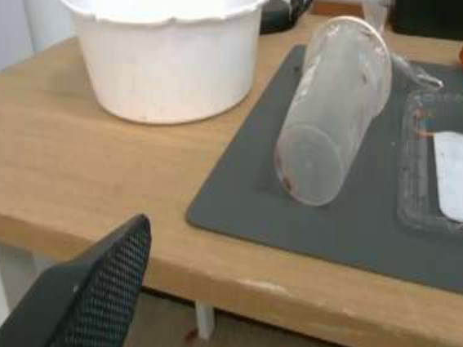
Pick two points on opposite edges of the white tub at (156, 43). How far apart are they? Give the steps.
Actual span: about 17.9 cm
Opposite edges: (80, 43), (256, 43)
Apparent span = 256 - 80 = 176 px
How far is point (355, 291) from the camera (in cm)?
25.6
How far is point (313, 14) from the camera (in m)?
0.788
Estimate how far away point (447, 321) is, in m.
0.240
